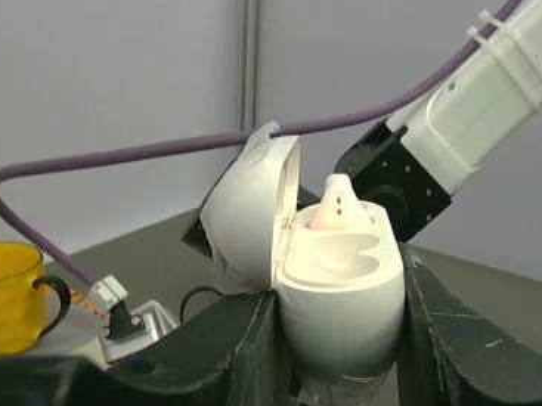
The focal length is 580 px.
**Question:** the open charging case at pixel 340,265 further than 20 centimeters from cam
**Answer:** no

